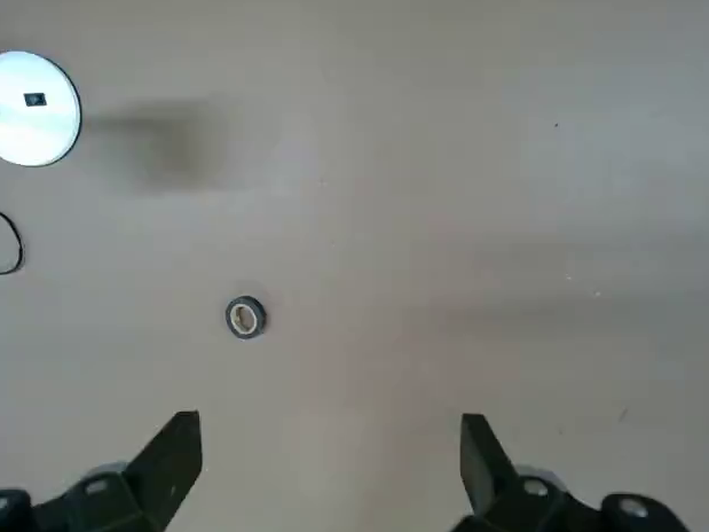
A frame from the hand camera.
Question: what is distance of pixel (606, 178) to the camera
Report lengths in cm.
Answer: 55 centimeters

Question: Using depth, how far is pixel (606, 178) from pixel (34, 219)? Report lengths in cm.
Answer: 75 centimeters

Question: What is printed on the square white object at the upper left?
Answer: The white object is round, with a small dark rectangle on it.

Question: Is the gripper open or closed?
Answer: The gripper is open, as its two fingers are apart.

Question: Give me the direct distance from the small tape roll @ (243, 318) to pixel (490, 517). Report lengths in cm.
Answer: 53 centimeters

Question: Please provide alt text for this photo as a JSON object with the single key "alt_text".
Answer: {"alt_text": "A small dark ring-shaped roll on a plain pale surface, with a round white object at the left edge and two black gripper fingers at the bottom."}

